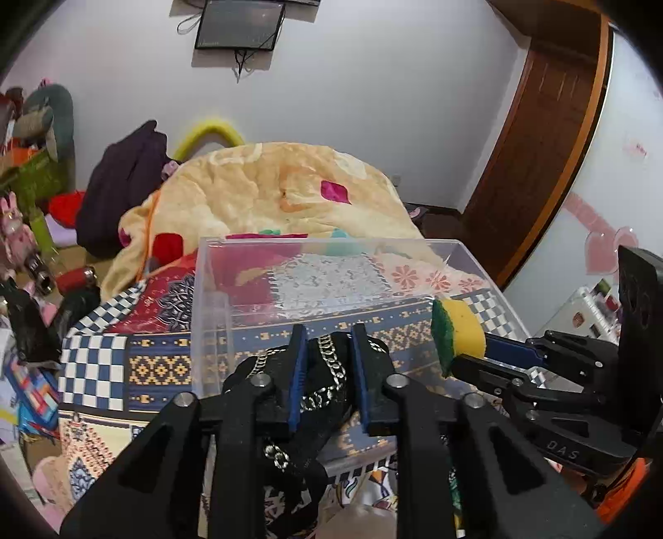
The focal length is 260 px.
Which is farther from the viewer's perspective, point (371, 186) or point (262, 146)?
point (371, 186)

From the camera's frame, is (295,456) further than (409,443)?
Yes

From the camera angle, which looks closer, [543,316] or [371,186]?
[371,186]

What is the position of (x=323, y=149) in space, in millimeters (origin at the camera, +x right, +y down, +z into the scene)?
(-25, -357, 717)

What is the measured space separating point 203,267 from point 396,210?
0.69 meters

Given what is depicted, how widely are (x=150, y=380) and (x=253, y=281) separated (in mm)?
125

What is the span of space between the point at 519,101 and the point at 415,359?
238.1 centimetres

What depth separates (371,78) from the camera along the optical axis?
1189 millimetres

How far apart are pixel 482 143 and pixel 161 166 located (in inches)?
91.39

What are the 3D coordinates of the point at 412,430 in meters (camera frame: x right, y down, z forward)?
(0.022, 0.044, 0.056)

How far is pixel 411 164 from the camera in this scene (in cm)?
174.7

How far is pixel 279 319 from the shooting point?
0.22m

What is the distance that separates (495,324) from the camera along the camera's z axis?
208 millimetres

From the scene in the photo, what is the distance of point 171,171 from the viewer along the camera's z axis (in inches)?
24.20

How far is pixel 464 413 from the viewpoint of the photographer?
0.200 feet

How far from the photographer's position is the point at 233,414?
6.1 cm

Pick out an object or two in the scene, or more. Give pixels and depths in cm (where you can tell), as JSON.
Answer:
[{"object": "beige blanket", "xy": [269, 195], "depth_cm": 61.2}, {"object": "clear plastic bin", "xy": [207, 299]}]

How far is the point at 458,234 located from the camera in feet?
6.69
